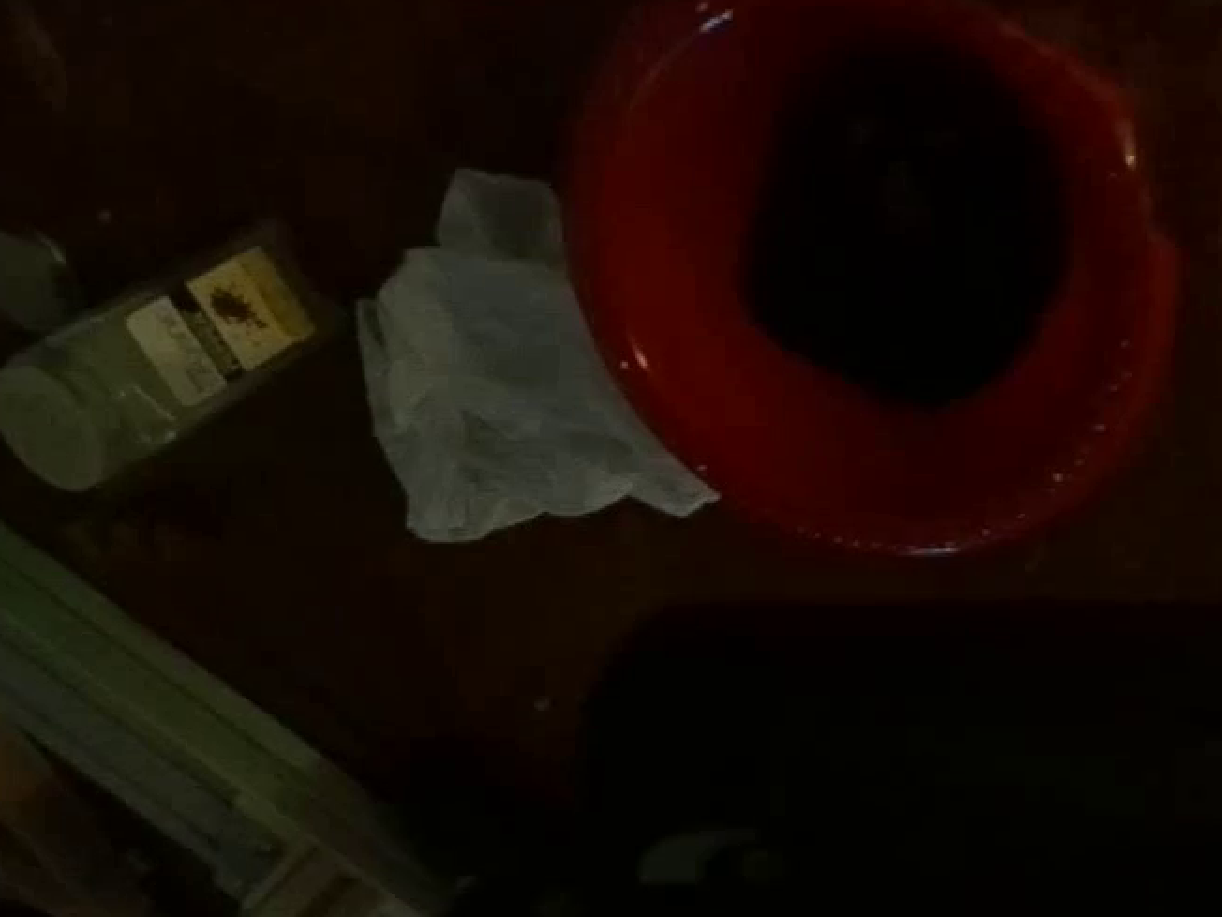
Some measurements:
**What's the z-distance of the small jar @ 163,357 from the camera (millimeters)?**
402 millimeters from the camera.

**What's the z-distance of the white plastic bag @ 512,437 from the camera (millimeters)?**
448 millimeters from the camera.

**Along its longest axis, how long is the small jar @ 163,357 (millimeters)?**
Somewhere around 101 millimeters.

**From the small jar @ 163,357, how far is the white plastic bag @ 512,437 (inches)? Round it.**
Around 4 inches.

